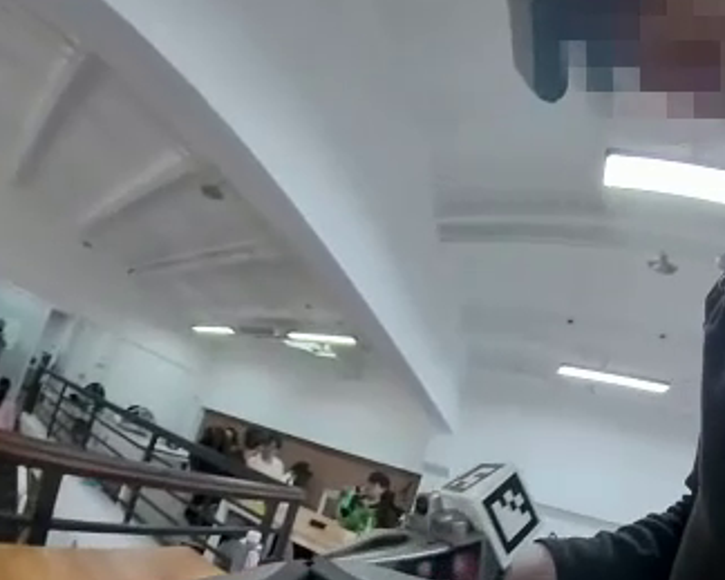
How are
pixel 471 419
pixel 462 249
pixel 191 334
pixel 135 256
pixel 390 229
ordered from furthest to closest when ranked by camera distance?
pixel 191 334
pixel 135 256
pixel 471 419
pixel 462 249
pixel 390 229

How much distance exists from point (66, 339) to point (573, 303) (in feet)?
22.382

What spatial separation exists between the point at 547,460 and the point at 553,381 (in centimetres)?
100.3

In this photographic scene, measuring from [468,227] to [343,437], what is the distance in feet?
11.036

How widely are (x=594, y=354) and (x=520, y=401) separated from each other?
1.081 m

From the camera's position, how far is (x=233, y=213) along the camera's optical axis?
3584 mm

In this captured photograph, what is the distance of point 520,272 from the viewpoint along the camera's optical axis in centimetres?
304.9

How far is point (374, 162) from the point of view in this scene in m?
1.970

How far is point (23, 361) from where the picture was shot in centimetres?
396.3

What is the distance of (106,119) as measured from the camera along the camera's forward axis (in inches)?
109.87

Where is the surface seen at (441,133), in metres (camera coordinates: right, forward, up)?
(0.530, 2.307, 1.049)

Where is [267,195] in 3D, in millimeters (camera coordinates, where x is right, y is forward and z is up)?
(-352, 1304, 371)

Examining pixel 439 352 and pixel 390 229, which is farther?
pixel 439 352

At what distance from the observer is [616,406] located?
362.5cm

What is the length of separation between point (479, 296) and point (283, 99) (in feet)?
9.050

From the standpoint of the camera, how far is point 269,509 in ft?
4.528

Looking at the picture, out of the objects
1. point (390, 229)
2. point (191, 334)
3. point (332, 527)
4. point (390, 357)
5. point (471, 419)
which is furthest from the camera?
point (191, 334)

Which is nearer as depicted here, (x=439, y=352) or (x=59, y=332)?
(x=439, y=352)

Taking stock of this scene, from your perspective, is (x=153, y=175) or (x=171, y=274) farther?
(x=171, y=274)

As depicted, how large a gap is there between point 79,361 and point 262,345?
319.1 centimetres

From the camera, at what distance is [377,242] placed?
1.969 meters

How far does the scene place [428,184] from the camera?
266.3cm

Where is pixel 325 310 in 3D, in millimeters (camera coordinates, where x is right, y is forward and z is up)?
(-518, 4831, -275)
